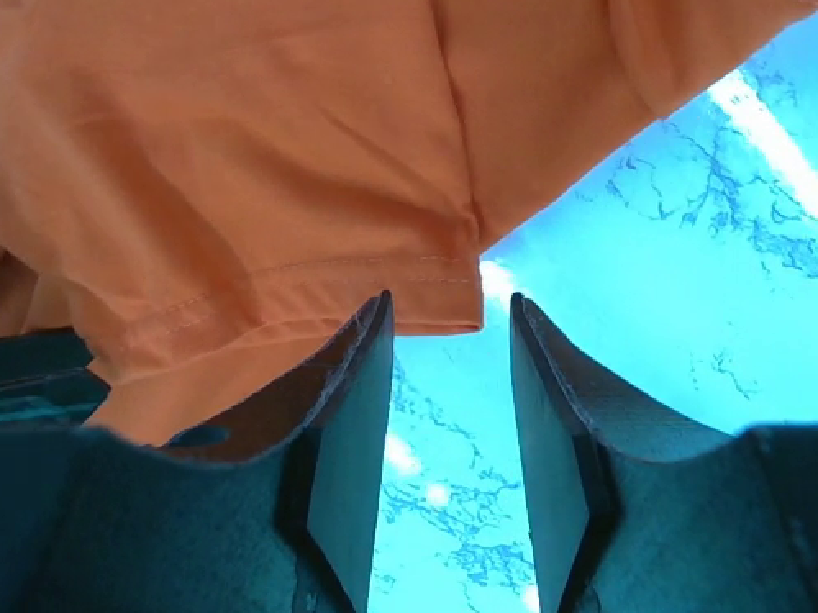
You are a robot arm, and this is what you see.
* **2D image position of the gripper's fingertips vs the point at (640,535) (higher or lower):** higher
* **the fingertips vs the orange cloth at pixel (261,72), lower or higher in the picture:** lower
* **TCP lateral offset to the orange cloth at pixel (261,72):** 5.4 centimeters to the left
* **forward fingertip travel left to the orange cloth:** 7.2 centimeters
